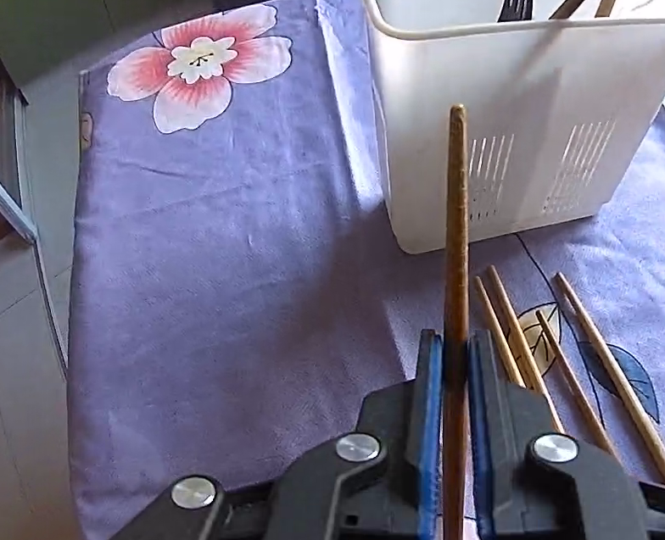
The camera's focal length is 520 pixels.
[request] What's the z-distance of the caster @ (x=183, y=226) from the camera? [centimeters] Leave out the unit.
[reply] can't see any caster
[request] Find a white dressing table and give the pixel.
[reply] no white dressing table in view
[request] Point to a white caddy.
[reply] (x=525, y=123)
[request] At what distance from the camera does pixel (x=644, y=0) appear? [centimeters] Leave out the unit.
[reply] 18.8
